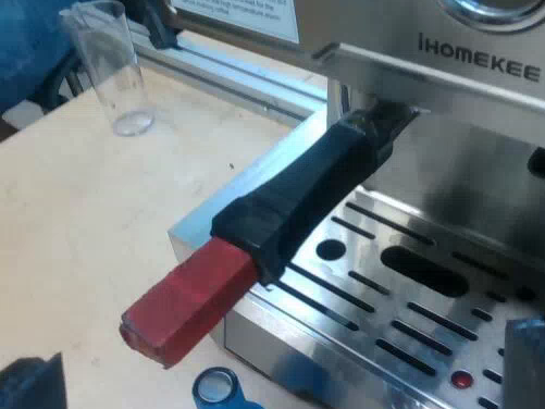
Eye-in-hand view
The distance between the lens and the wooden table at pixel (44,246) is 539 millimetres.
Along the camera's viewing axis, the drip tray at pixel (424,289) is 383 millimetres out.
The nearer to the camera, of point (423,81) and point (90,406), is point (423,81).
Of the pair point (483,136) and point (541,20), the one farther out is point (483,136).
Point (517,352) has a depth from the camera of 102 millimetres.
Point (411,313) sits 372 millimetres from the camera.
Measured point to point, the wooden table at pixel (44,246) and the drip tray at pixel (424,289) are 315 millimetres apart.
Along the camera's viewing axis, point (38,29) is 1168 millimetres out.
